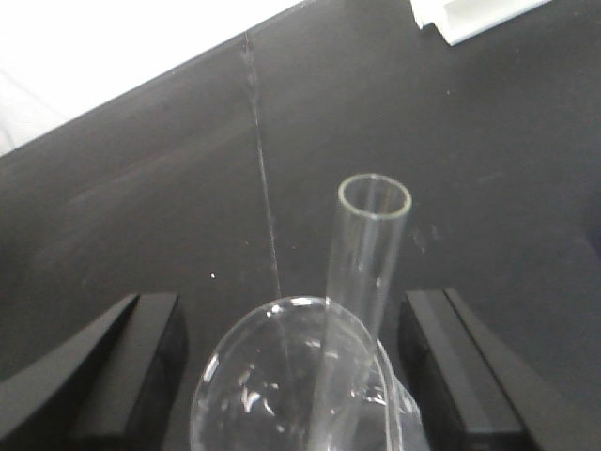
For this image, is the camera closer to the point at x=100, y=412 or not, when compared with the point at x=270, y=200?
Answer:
yes
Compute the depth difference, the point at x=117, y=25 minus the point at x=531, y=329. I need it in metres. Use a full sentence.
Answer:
In this image, the point at x=117, y=25 is behind the point at x=531, y=329 by roughly 0.323 m.
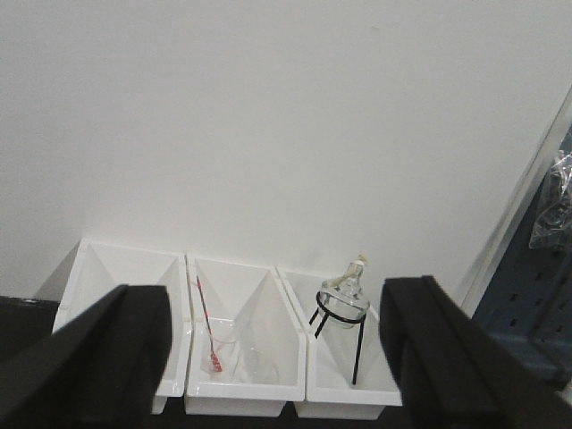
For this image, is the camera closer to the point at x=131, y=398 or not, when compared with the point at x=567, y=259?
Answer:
yes
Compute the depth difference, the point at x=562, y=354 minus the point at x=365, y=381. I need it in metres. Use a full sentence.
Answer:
In this image, the point at x=562, y=354 is behind the point at x=365, y=381 by roughly 0.259 m.
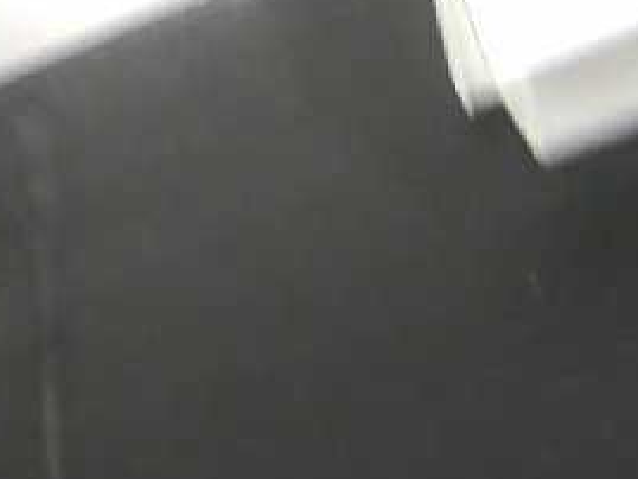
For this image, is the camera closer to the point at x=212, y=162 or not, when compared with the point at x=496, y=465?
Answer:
no
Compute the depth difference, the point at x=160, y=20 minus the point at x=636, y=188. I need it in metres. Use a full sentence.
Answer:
In this image, the point at x=160, y=20 is behind the point at x=636, y=188 by roughly 0.188 m.
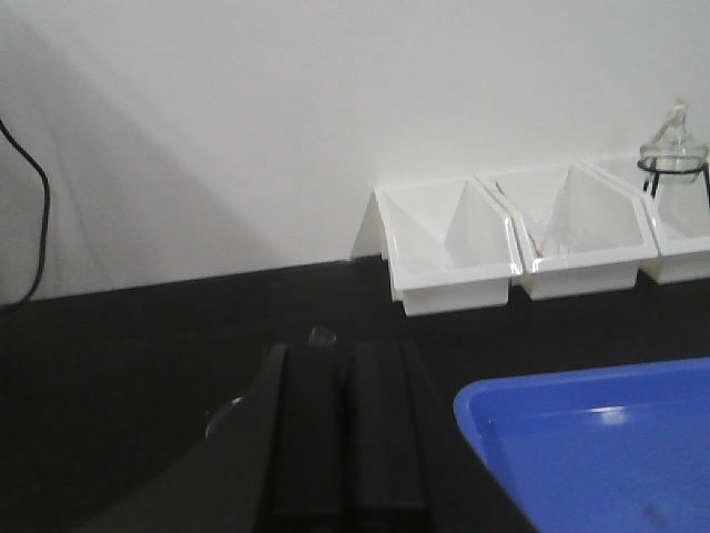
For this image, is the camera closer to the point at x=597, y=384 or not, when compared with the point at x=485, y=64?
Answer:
yes
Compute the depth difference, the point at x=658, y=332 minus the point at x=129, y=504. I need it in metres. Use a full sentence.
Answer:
In this image, the point at x=658, y=332 is behind the point at x=129, y=504 by roughly 0.535 m.
